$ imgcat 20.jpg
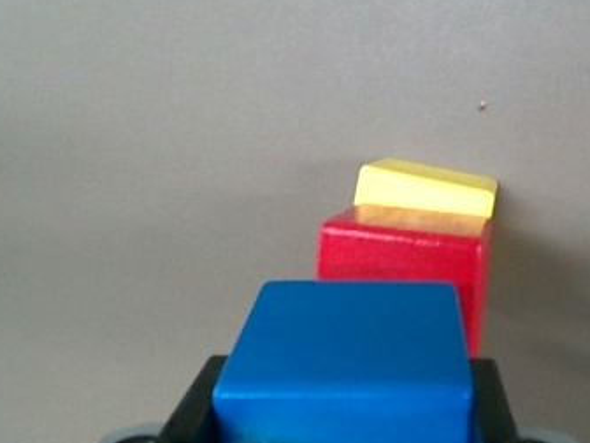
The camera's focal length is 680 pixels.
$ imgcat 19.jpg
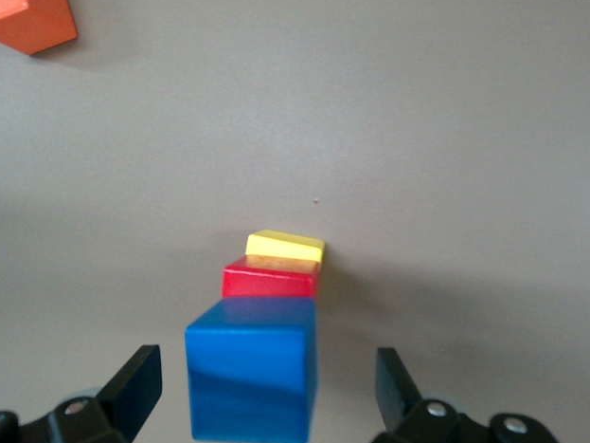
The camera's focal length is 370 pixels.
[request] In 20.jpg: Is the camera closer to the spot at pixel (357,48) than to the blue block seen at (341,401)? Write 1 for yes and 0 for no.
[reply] 0
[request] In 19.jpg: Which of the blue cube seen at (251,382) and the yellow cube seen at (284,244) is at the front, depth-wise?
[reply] The blue cube.
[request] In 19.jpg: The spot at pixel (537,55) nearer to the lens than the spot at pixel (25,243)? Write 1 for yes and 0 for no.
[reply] 1
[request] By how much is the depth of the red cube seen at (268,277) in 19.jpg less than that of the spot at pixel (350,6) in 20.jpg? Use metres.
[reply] 0.090 m.
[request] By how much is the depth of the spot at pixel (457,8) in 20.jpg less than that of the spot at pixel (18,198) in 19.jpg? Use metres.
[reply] 0.049 m.
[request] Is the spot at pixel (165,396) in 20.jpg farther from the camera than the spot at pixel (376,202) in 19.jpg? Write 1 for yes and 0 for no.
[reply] 1
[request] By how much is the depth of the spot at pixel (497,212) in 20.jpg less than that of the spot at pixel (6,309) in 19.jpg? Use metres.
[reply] 0.050 m.
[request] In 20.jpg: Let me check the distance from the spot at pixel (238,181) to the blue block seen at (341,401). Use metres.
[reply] About 0.191 m.
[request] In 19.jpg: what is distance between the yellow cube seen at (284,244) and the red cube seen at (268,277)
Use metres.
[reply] About 0.056 m.
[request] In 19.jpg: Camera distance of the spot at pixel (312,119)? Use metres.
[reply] About 0.281 m.
